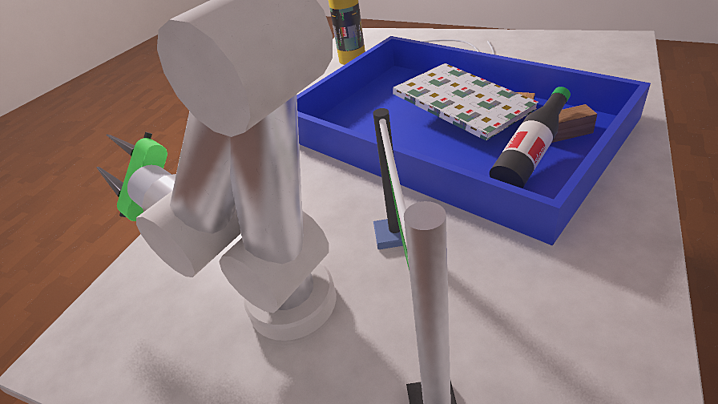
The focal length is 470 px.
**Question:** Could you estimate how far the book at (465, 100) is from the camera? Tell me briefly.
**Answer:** Approximately 93.9 cm.

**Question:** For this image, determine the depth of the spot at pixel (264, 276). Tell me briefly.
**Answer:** It's about 55.1 cm away.

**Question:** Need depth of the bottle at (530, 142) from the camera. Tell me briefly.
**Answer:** The camera is 77.1 cm from the bottle at (530, 142).

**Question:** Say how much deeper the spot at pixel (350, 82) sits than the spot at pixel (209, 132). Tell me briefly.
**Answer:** Estimated 69.3 cm.

